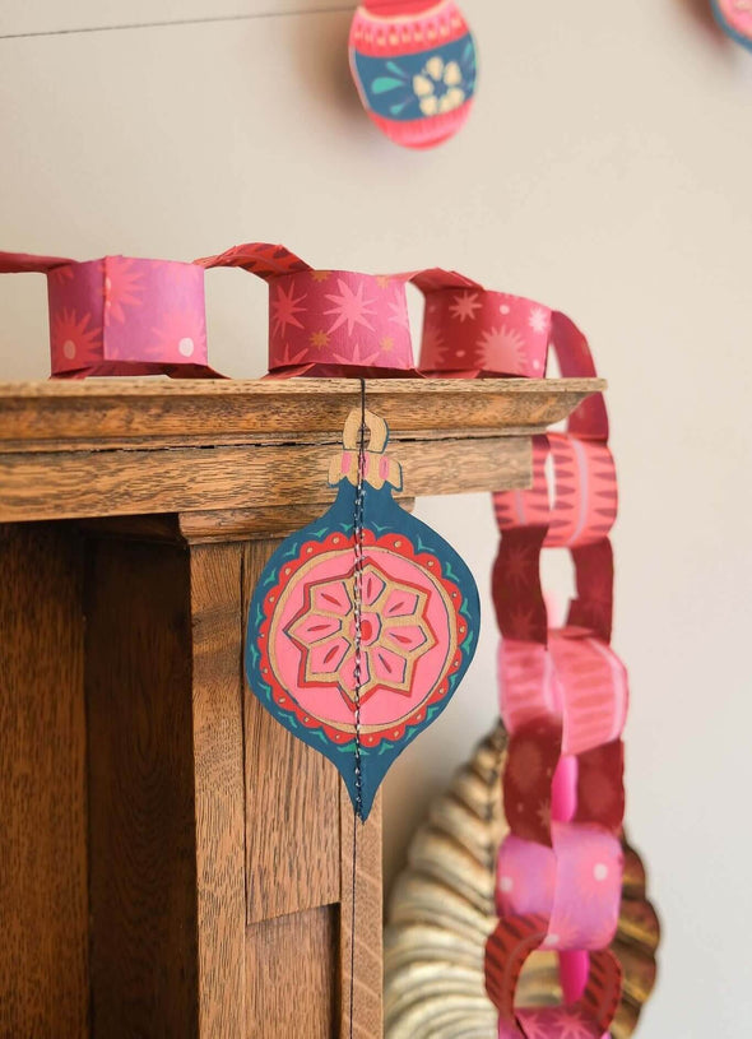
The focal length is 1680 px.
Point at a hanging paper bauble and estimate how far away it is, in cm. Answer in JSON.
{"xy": [384, 613], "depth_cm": 57.3}
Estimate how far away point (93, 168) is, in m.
0.717
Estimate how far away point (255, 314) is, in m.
0.757
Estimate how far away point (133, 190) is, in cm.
72.6
